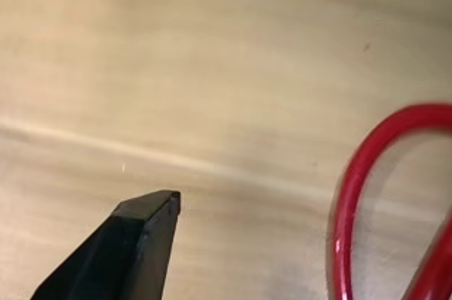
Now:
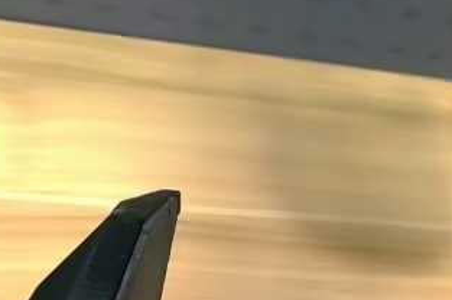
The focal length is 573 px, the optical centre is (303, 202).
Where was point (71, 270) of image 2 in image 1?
on the gripper
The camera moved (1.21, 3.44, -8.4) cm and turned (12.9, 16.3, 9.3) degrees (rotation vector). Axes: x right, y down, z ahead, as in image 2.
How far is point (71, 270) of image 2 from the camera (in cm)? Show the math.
Match in image 1: it moves with the camera, so can't triangulate
Depth ≈ 9.0 cm
